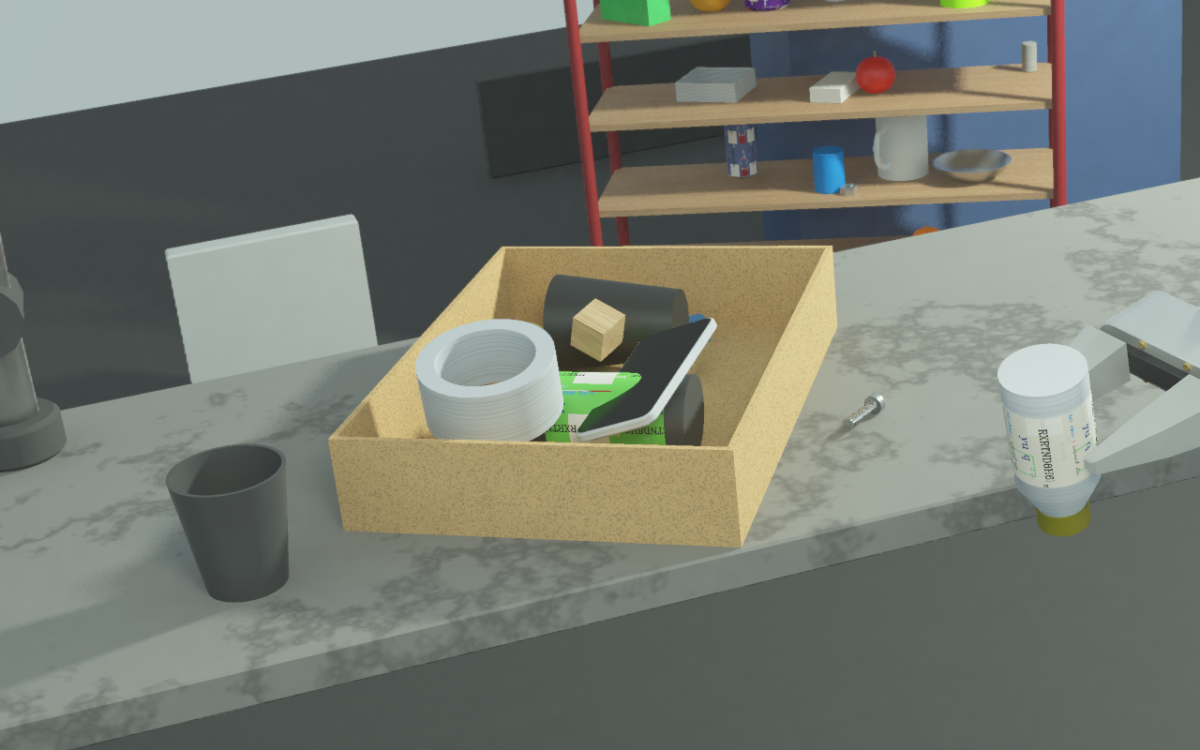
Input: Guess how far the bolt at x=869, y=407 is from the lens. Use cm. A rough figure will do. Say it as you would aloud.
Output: one hundred fifty-four centimetres
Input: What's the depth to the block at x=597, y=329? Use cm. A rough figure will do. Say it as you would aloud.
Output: one hundred fifty-nine centimetres
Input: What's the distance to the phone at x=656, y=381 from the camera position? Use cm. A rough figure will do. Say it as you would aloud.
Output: one hundred forty-seven centimetres
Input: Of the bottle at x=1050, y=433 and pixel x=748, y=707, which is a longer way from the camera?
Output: pixel x=748, y=707
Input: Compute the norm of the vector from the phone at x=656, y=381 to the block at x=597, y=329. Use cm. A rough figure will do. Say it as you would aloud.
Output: thirteen centimetres
